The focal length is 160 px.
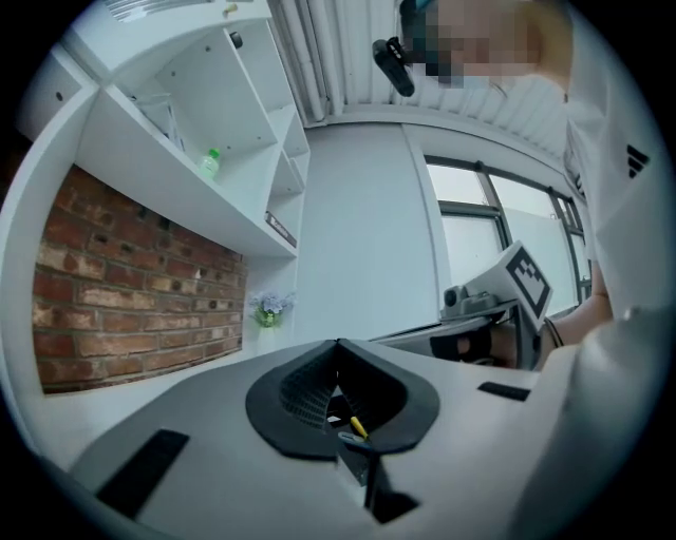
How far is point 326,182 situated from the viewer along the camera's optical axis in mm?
1120

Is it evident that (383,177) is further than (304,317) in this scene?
Yes

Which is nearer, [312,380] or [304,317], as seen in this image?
[312,380]

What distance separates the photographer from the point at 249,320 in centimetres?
62.8

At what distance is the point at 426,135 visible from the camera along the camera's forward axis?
122.7 cm

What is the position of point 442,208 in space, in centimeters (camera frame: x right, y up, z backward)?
(94.9, 50.7, -122.8)

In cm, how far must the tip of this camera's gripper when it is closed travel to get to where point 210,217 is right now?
41.9

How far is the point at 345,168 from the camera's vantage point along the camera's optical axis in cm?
113.7

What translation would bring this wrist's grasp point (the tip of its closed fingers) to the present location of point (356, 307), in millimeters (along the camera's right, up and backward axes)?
(109, -192, -782)

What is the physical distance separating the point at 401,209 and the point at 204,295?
3.869 feet

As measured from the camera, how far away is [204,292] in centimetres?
49.9

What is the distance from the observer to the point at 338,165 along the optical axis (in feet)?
3.79

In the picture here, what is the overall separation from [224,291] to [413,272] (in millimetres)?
994

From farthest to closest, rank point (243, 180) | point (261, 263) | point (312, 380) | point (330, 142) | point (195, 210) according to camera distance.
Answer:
1. point (330, 142)
2. point (261, 263)
3. point (243, 180)
4. point (195, 210)
5. point (312, 380)

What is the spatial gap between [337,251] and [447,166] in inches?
64.97

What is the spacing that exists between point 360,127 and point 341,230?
118.5 cm

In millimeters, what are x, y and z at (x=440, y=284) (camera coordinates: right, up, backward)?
(631, -117, -853)

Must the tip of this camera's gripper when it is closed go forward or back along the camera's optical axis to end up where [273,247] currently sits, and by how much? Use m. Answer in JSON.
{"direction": "forward", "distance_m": 0.437}

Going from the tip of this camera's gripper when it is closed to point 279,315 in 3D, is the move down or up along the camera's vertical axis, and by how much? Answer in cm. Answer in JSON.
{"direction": "down", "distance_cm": 14.3}

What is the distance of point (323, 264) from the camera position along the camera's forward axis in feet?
3.20

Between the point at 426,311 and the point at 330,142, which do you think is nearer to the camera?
the point at 426,311

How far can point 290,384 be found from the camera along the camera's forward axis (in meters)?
0.06

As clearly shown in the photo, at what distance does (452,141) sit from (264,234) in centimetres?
205.3

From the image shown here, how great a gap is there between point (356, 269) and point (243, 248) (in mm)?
618

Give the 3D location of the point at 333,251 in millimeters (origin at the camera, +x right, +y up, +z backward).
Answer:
(-17, 83, -986)

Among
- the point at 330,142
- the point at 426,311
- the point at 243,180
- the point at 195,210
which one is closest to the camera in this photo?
the point at 195,210

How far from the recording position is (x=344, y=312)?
0.89 m
